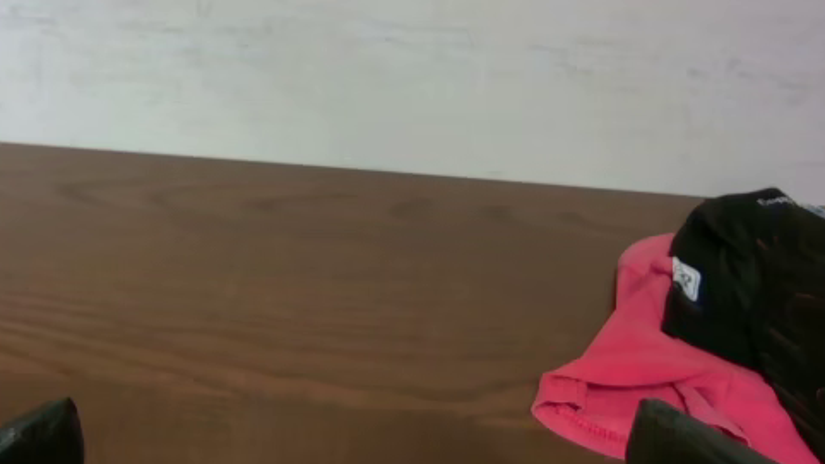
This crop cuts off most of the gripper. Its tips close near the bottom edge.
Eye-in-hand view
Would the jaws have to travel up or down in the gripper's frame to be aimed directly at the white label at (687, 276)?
Down.
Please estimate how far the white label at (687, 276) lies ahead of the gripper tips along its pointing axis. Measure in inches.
12.2 in.
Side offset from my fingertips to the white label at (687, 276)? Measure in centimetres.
Right: 25.9 cm.
